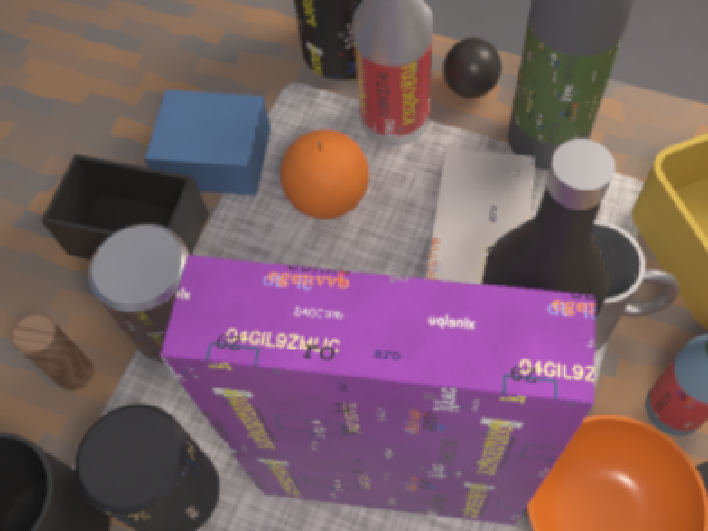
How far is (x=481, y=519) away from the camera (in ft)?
1.92

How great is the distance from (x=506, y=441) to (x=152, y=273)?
30.2 cm

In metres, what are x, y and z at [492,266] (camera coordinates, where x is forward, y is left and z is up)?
(0.476, -0.084, -0.001)

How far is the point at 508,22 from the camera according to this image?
1.87m

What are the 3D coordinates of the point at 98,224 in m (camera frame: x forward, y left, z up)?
(0.737, 0.234, 0.037)

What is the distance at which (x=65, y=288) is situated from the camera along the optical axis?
0.71 m

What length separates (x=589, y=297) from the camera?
361 millimetres

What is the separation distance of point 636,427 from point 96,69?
62.7 cm

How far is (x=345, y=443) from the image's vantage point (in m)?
0.45

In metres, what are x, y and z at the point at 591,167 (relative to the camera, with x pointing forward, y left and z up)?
(0.379, -0.115, 0.047)

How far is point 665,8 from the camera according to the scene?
6.113ft

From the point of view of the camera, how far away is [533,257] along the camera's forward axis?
0.44 m

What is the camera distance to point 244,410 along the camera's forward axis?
16.52 inches

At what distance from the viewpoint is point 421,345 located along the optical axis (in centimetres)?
35.5
